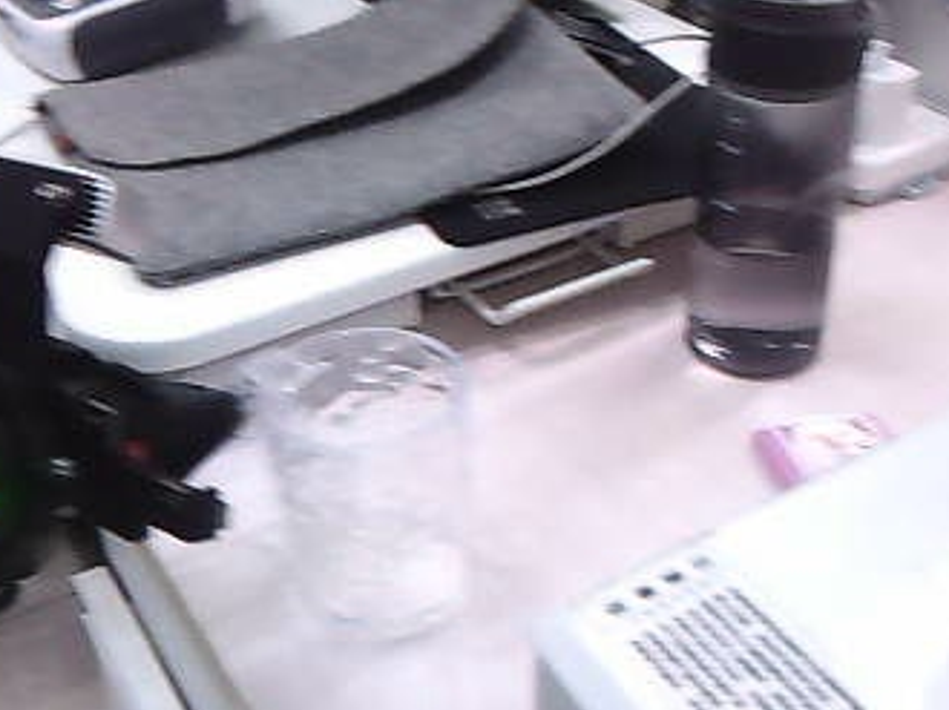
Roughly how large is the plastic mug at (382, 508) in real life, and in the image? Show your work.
Actual size ≈ 12.0 cm
Edges: (346, 332), (409, 633)
Size in the image = √((409 - 346)² + (633 - 332)²) = 308 px
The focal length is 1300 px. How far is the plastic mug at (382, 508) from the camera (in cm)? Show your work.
Depth = focal length · actual size / size in the image = 1300 · 12.0 / 308 = 50.6 cm
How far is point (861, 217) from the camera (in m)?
0.78
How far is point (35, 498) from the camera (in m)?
0.43
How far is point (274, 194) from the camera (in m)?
0.65
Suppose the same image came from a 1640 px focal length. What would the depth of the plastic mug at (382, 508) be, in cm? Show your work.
Depth = focal length · actual size / size in the image = 1640 · 12.0 / 308 = 63.9 cm
